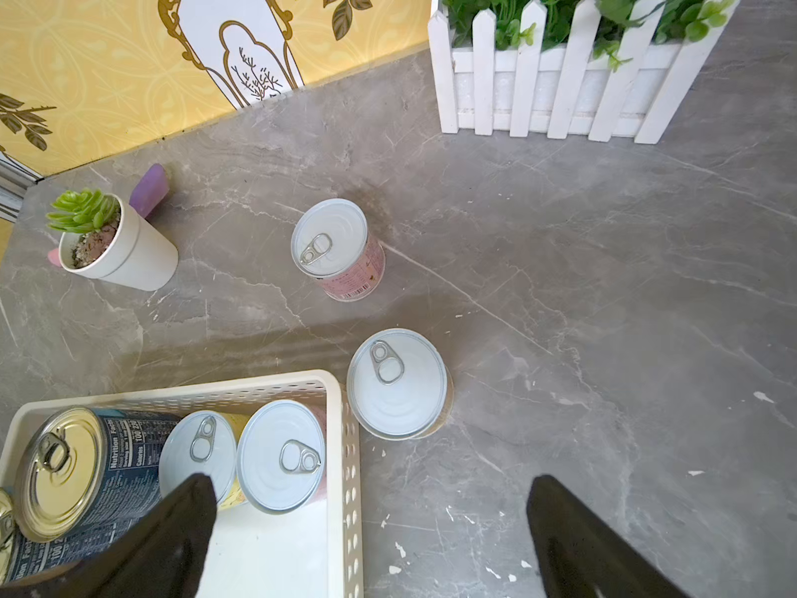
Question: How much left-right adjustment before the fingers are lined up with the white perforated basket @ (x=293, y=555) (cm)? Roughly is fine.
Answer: 6 cm left, more or less.

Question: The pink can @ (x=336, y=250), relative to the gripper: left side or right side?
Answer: Pretty sure it's left.

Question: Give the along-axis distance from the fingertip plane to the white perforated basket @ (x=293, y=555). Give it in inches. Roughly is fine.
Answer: About 4 in, forward only.

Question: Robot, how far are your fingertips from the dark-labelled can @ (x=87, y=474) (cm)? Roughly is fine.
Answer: Estimated at 26 cm.

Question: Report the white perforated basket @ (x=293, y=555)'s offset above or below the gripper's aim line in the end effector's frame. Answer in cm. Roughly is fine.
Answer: You'd move 22 cm down.

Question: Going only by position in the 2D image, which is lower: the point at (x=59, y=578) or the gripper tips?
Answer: The point at (x=59, y=578) is lower in the 2D image.

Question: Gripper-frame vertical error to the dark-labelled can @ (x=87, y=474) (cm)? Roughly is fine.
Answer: Move 13 cm down.

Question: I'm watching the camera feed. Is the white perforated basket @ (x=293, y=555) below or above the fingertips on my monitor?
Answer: In the photo, the white perforated basket @ (x=293, y=555) is below the fingertips.

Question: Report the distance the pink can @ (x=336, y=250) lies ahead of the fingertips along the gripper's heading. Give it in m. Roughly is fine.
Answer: Still 0.23 m.

